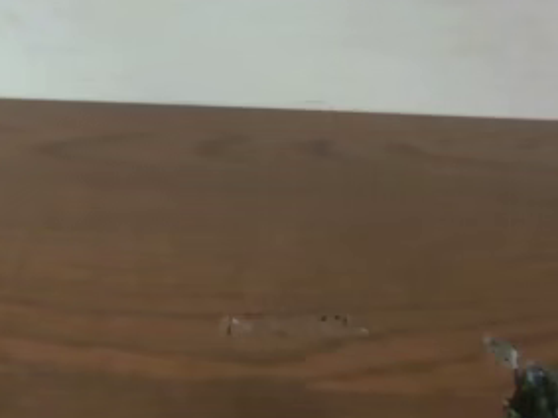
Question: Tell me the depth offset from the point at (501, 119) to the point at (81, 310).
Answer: Estimated -292 millimetres.

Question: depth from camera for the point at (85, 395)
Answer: Around 302 millimetres.

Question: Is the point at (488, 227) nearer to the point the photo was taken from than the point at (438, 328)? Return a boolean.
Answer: False

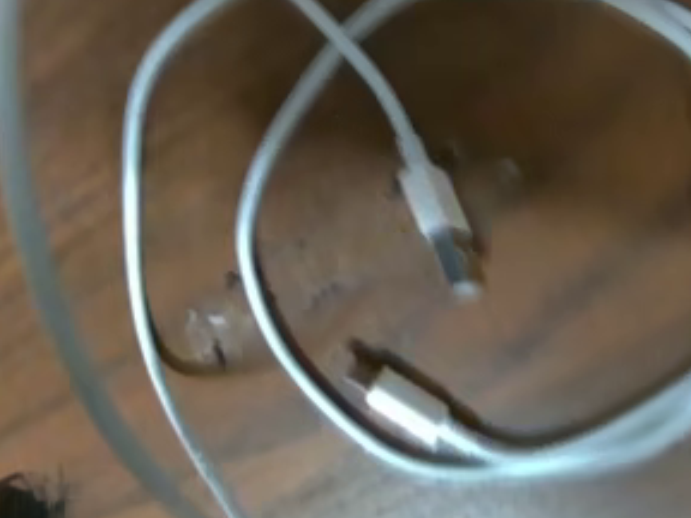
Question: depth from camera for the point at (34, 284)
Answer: Around 184 millimetres.

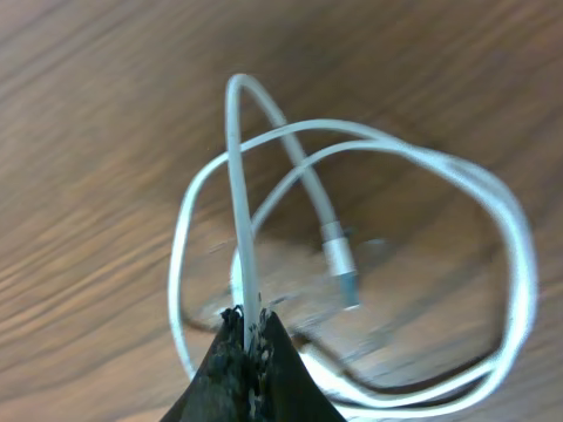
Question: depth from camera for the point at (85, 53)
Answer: Around 180 millimetres.

